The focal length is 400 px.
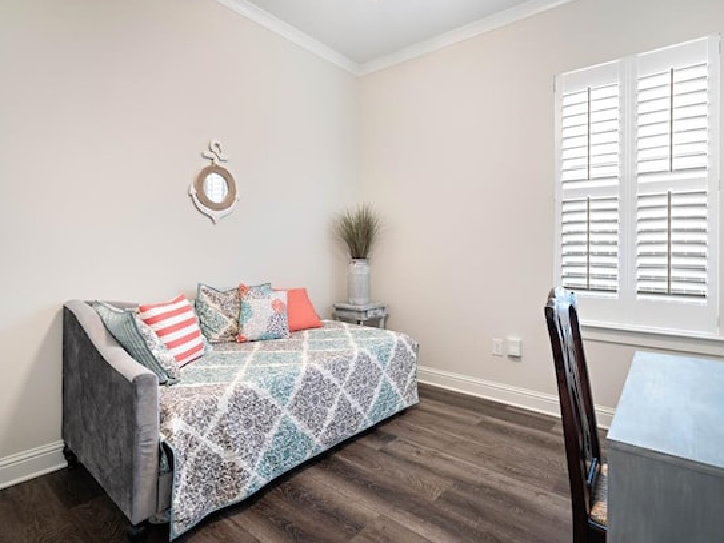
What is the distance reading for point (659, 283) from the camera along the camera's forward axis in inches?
96.5

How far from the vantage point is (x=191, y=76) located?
2620mm

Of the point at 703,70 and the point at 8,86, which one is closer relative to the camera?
the point at 8,86

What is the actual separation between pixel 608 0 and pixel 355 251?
8.00 feet

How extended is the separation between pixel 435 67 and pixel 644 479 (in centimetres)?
331

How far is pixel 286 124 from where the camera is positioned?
10.8 ft

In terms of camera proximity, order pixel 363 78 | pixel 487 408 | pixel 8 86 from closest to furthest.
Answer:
pixel 8 86
pixel 487 408
pixel 363 78

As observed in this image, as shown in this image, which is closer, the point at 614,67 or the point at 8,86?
the point at 8,86

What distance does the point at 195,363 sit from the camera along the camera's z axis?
83.9 inches

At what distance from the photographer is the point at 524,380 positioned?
2.98m

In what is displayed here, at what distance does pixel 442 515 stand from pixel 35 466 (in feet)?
6.72

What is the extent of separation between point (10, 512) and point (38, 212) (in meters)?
1.40

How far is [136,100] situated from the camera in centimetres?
235

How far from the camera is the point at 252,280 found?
3.05 meters

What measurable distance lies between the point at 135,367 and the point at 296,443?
35.3 inches

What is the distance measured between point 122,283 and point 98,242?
0.88 ft

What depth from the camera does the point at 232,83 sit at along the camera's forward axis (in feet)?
9.46

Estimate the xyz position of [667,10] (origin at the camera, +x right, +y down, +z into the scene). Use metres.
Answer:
(1.78, -1.52, 2.41)

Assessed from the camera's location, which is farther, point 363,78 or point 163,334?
point 363,78

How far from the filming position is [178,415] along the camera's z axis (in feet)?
5.20

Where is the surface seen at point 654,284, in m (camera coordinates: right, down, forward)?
(1.74, 0.08, 2.47)

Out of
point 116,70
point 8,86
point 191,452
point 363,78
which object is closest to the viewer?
point 191,452

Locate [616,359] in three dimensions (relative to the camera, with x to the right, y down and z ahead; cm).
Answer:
(162, 56, 262)
